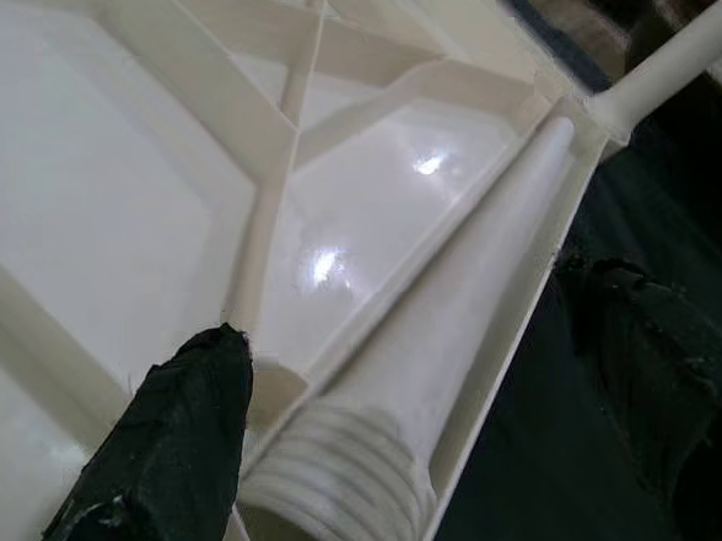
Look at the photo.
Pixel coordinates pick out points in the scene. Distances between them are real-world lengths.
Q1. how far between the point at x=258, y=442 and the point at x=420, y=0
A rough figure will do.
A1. 381 mm

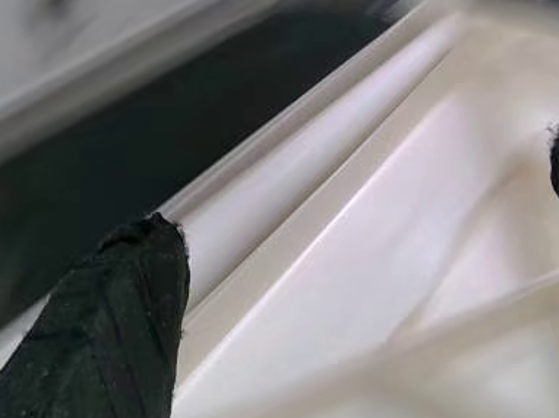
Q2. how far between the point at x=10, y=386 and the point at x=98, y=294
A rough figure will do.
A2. 14 mm

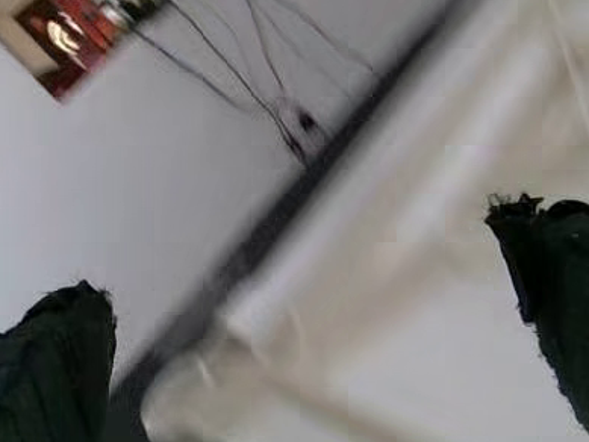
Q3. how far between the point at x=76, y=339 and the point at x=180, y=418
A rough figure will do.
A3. 303 mm

